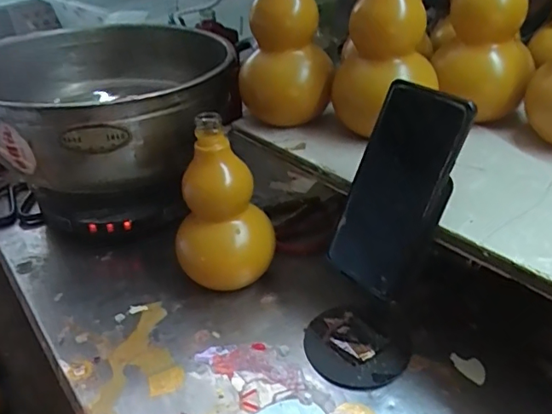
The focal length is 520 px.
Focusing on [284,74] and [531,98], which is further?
[284,74]

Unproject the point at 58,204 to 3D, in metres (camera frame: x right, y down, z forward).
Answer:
(-0.248, -0.003, 0.592)

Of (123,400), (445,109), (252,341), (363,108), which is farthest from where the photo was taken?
(363,108)

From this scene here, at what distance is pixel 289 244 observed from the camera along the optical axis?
0.62 meters

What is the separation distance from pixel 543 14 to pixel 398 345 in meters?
0.43

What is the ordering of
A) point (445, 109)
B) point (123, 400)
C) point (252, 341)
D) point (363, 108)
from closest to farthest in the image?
point (445, 109) < point (123, 400) < point (252, 341) < point (363, 108)

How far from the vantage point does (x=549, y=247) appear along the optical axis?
0.37 m

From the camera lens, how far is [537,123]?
19.27 inches

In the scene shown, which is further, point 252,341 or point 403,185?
point 252,341

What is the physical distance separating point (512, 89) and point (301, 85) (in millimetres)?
213

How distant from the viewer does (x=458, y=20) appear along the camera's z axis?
51.4cm

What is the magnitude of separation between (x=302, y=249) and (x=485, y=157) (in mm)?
229

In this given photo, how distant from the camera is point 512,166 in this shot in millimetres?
468

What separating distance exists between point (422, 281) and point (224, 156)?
22.6cm

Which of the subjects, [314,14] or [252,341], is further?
[314,14]

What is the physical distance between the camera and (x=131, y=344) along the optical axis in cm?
47.5

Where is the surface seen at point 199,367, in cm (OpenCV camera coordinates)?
(-6.6, 13.9, 44.9)

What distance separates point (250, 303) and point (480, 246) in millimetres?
238

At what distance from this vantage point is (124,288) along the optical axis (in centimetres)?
54.9

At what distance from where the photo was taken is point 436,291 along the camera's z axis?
0.50m

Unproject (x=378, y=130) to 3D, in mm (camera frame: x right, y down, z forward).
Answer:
(84, -62, 423)

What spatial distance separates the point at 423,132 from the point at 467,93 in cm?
17.6

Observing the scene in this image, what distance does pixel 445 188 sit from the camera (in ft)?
1.27
